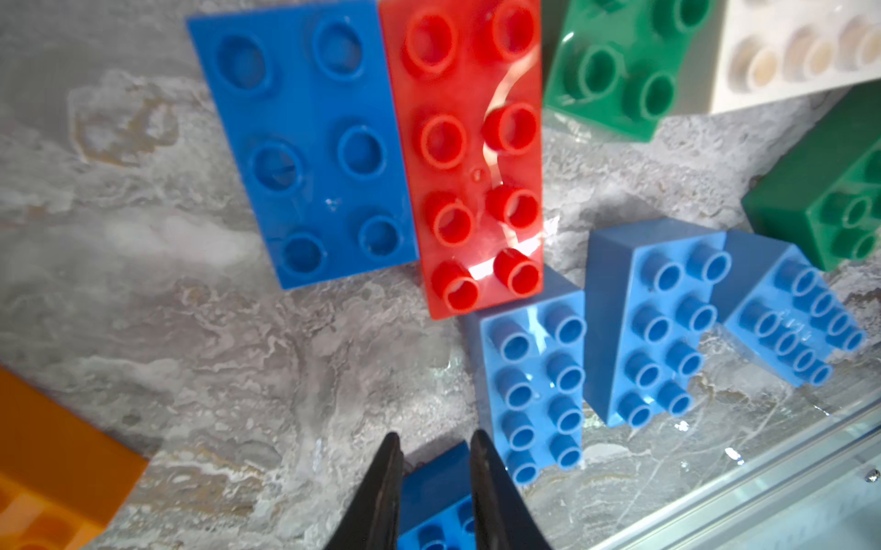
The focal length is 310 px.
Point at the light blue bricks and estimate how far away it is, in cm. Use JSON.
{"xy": [538, 381], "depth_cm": 9.5}
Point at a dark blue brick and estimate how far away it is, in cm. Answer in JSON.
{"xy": [437, 505], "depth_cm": 10.9}
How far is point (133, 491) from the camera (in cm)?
10.0
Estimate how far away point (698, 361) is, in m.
0.102
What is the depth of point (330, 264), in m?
0.067
